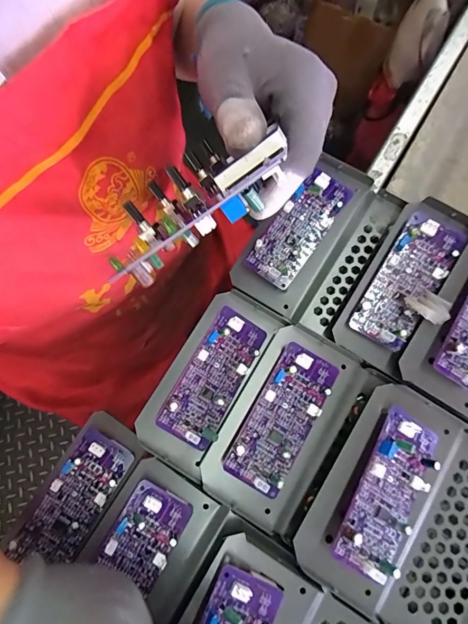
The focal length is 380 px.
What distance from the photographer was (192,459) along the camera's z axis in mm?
310

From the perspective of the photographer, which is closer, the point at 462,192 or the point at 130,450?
the point at 130,450

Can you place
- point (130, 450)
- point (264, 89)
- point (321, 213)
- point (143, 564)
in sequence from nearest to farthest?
point (264, 89)
point (143, 564)
point (130, 450)
point (321, 213)

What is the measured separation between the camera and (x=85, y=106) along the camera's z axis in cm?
23.1

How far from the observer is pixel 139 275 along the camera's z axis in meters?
0.20

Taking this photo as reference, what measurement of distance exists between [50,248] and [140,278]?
94 millimetres

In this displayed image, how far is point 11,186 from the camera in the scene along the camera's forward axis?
21.8 centimetres

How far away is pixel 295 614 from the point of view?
0.27 m

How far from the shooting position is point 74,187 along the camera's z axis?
0.24 m

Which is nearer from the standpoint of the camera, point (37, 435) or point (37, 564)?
point (37, 564)

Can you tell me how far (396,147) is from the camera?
0.43 metres

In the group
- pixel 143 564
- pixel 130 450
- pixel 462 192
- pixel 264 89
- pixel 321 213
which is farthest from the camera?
pixel 462 192

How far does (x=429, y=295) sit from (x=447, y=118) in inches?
9.55

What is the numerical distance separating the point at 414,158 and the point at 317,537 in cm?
38.3

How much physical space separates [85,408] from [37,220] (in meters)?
0.35

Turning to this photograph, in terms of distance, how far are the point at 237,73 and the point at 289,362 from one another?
0.20 meters

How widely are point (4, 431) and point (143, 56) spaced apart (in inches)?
14.37

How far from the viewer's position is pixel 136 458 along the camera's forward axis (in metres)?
0.32

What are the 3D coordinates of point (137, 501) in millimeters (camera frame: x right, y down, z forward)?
(-73, 143, 280)

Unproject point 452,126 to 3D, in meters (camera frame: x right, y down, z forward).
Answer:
(0.240, -0.204, 0.424)

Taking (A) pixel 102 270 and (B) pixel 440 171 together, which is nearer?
(A) pixel 102 270

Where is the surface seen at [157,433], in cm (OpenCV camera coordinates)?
(-6.4, 10.2, 31.1)

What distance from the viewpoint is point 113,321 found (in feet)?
1.25
